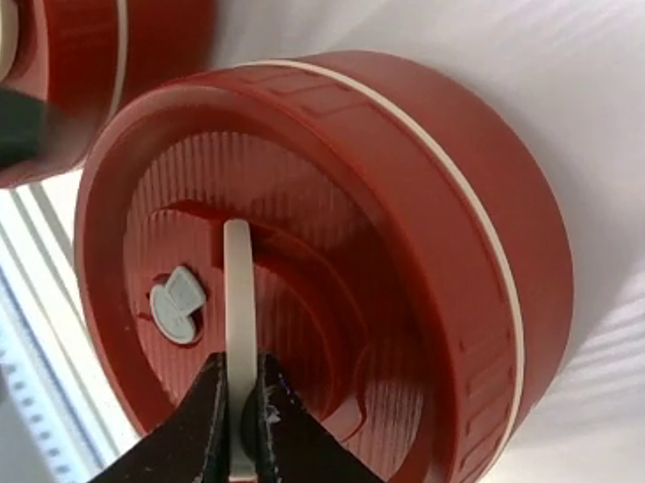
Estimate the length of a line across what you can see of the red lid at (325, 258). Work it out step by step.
Physical size ≈ 11.8 cm
Edges: (79, 190), (568, 326)
Size in the image = √((568 − 79)² + (326 − 190)²) = 508 px
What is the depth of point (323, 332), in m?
0.132
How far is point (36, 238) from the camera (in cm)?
33.3
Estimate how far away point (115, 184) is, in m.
0.165
